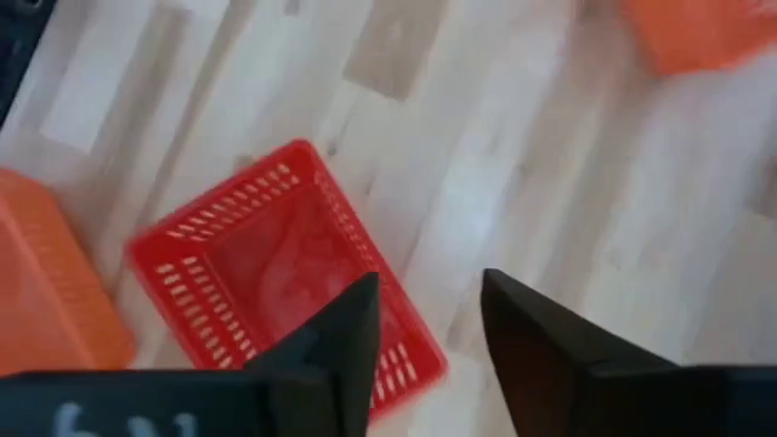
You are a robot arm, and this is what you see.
<question>tcp to the orange basket at (68, 325) along the approach axis, how far
In centimeters, please. A rough figure will do. Say it as you would aloud.</question>
<answer>nine centimetres</answer>
<question>How far do you have to raise or lower the gripper, in its own frame, to point straight at the orange basket at (68, 325)? In centimeters, please. A rough figure will do. Say it as you would aloud.</question>
<answer>down by eight centimetres</answer>
<question>Is the target, the orange basket at (68, 325), left or right of where the fingers are?</question>
<answer>left</answer>
